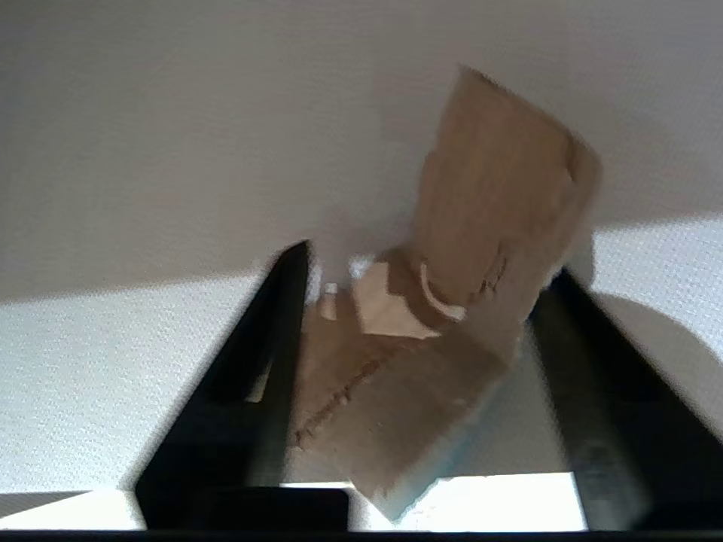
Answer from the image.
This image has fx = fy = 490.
Pixel (485, 521) closer than pixel (127, 92)? -> yes
Measure the straight-line distance from pixel (58, 150) to pixel (182, 340). -> 82 millimetres
Tell me if pixel (271, 203) is beyond 350 millimetres from the camera. -> no
What's the depth to pixel (58, 150)? -> 171 millimetres
How far does the camera sit from pixel (53, 129)? -> 173 millimetres
Depth reading at pixel (324, 418)? -> 136 millimetres
More than 90 millimetres between the camera and pixel (182, 340)? -> yes
